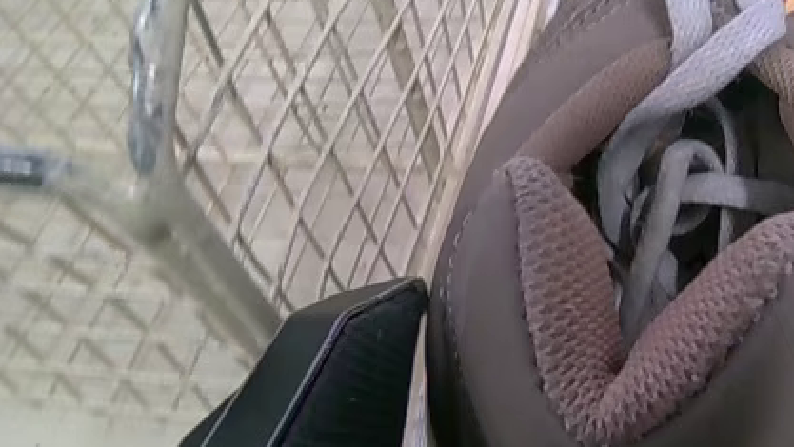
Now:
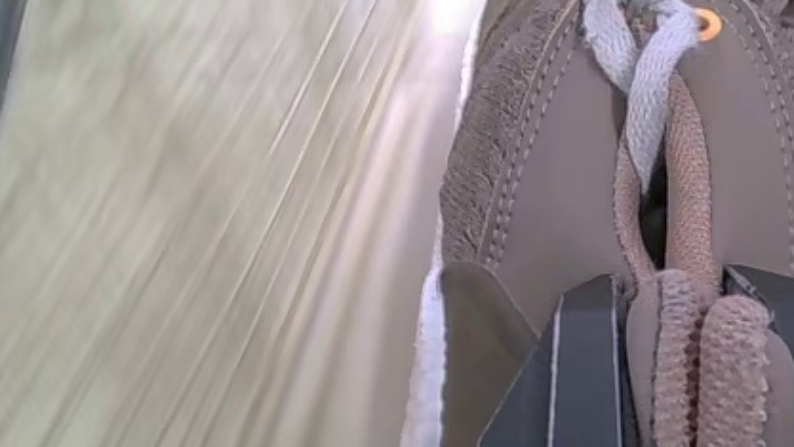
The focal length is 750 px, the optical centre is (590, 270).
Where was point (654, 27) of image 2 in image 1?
moved
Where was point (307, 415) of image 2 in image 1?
hidden
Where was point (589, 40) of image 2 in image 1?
moved
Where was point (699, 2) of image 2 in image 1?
moved
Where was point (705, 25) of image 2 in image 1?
moved
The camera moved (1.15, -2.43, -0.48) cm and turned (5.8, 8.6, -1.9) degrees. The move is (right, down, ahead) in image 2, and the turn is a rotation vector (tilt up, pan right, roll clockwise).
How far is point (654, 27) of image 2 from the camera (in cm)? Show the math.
Same point in image 1: it moved, so can't triangulate
Estimated depth ≈ 11.1 cm
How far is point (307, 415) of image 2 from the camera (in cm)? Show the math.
Same point in image 1: hidden, so can't triangulate
Estimated depth ≈ 18.9 cm
